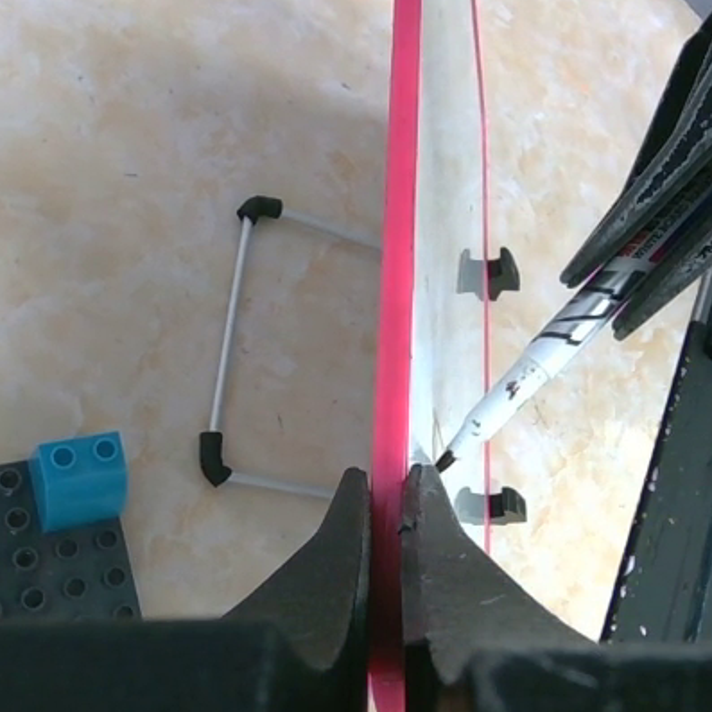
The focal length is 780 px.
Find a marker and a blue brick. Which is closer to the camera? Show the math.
Marker: pixel (599, 300), depth ≈ 18.0 cm
Blue brick: pixel (76, 465), depth ≈ 29.7 cm
Comparison: 18.0 < 29.7
Answer: marker
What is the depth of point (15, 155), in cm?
36.2
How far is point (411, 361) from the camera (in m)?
0.145
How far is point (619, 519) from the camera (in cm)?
49.2
